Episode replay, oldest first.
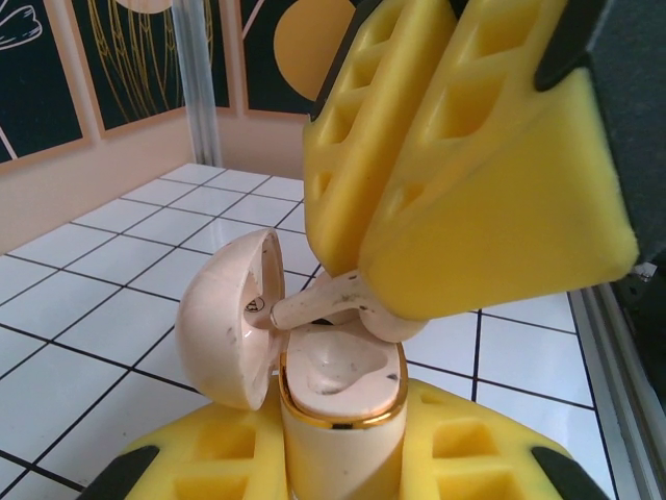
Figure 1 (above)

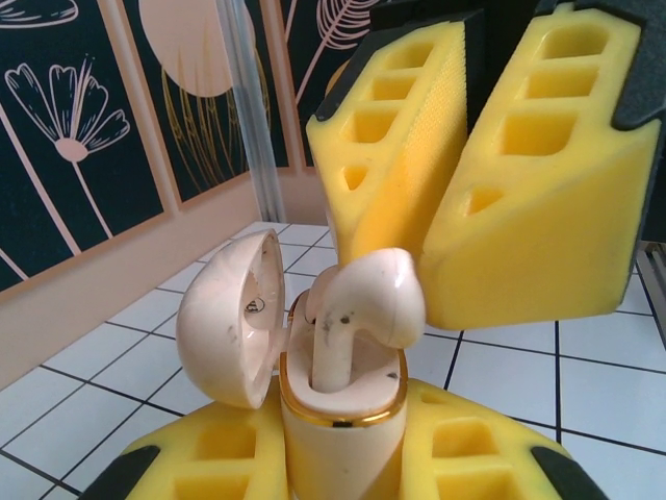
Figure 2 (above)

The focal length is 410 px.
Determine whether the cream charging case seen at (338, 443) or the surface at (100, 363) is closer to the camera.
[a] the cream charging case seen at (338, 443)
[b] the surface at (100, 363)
a
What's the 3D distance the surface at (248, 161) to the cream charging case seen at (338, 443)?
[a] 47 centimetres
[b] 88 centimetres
b
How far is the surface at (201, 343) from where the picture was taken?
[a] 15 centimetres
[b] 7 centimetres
b
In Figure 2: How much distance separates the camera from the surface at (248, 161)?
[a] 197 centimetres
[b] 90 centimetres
b
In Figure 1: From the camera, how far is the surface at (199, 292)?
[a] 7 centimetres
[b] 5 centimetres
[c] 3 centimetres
a
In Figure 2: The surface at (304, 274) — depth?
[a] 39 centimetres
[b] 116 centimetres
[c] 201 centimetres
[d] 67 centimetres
d
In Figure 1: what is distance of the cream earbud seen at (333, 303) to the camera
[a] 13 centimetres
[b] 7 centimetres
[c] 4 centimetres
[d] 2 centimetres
b
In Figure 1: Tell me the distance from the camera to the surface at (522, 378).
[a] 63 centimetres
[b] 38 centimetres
b
